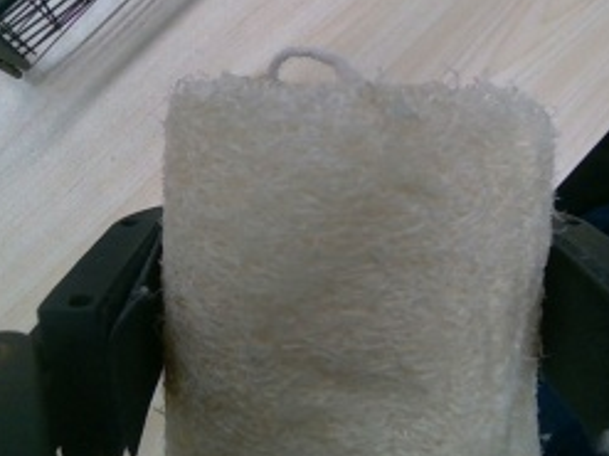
Input: i need the depth for the sponge at column 356, row 294
Answer in m.
Output: 0.069 m
Input: i need the depth for the point at column 588, row 274
Answer in m.
Output: 0.076 m
Input: i need the depth for the point at column 230, row 163
Answer in m.
Output: 0.068 m
Input: i need the depth for the point at column 35, row 272
Answer in m.
Output: 0.208 m
Input: i need the depth for the point at column 435, row 343
Answer in m.
Output: 0.070 m
Input: i need the depth for the point at column 319, row 158
Answer in m.
Output: 0.065 m
Input: From the camera, how far is the point at column 597, row 48? Answer in m.
Output: 0.272 m
